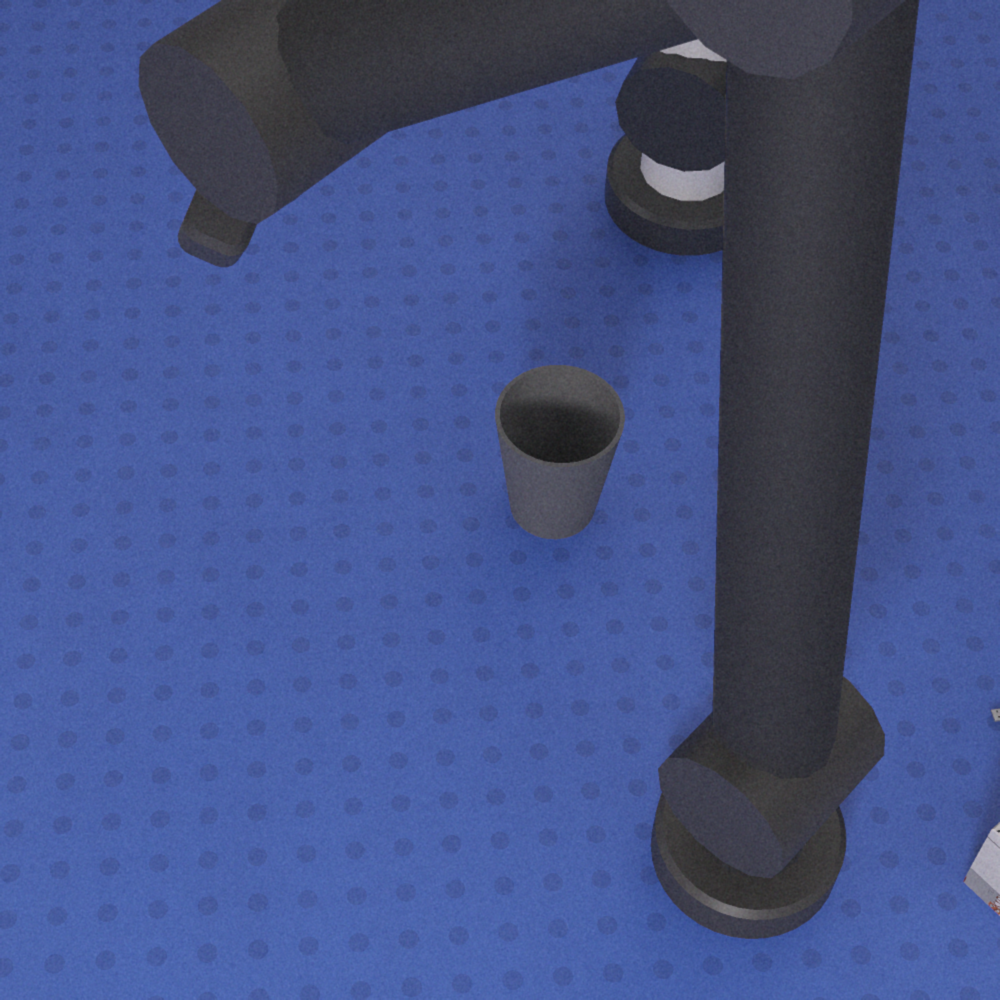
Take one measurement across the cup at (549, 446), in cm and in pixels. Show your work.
Real span ≈ 11.0 cm
Opposite edges: (522, 527), (576, 367)
Apparent span = √((576 - 522)² + (527 - 367)²) = 169 px
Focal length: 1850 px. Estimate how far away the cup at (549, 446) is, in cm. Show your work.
Distance = focal length × real span / apparent span = 1850 × 11.0 / 169 = 120.4 cm
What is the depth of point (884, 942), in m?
1.03
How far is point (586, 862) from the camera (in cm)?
105.7
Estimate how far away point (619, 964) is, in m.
1.02
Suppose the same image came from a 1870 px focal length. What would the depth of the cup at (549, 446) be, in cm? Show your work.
Distance = focal length × real span / apparent span = 1870 × 11.0 / 169 = 121.7 cm
